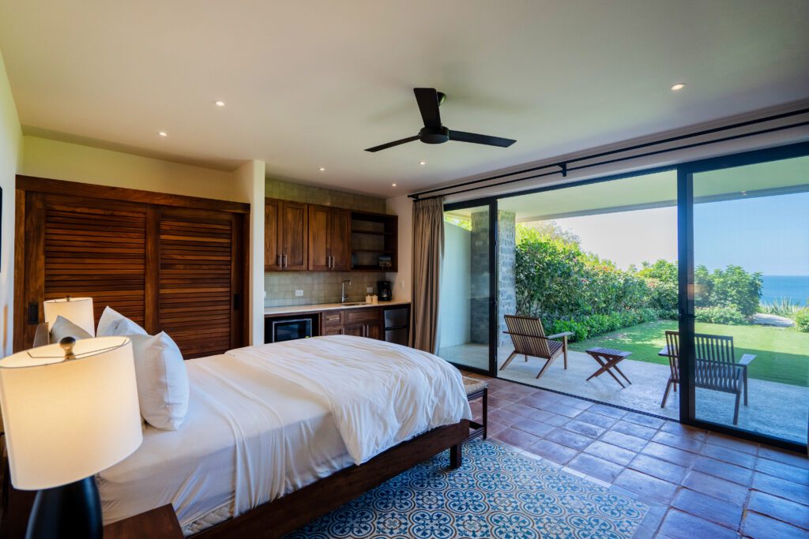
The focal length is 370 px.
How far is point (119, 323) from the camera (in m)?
1.999
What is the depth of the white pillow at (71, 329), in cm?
179.7
